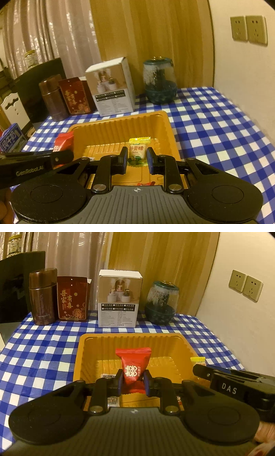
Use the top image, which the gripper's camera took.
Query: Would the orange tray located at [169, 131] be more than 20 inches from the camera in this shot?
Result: No.
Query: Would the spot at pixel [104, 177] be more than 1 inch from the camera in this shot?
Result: Yes.
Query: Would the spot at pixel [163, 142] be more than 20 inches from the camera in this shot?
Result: No.
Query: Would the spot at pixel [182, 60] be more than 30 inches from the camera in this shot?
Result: No.
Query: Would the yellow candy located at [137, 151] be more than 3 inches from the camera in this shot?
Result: Yes.
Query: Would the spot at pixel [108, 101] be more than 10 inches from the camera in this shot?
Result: Yes.
